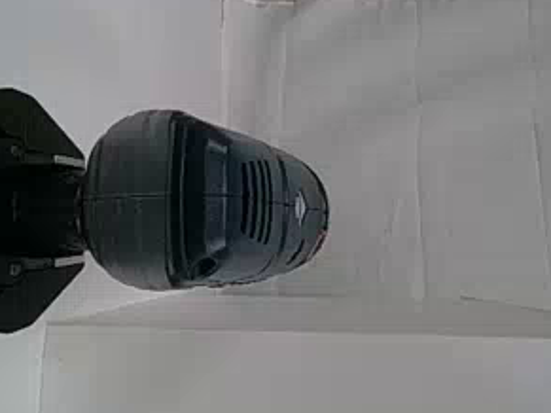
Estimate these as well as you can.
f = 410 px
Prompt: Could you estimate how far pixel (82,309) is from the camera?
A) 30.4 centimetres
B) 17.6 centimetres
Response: A)

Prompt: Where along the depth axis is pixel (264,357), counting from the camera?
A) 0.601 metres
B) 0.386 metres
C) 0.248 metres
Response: C)

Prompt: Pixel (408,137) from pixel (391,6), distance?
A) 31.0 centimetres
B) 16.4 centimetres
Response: A)

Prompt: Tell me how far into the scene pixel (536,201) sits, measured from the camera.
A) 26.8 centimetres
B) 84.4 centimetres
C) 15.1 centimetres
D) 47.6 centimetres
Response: B)

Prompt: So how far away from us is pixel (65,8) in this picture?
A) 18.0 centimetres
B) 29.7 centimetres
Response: B)

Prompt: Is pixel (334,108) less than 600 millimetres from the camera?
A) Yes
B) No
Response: B)

